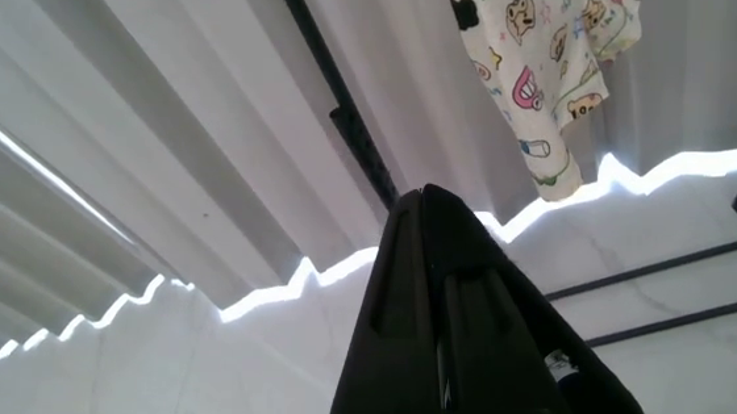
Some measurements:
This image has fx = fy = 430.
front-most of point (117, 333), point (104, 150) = Point (104, 150).
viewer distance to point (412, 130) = 120.0 cm.
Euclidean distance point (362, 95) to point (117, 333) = 129.5 cm.
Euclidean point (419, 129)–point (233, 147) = 51.1 cm.
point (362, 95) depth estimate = 113.9 cm.
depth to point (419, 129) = 119.3 cm.
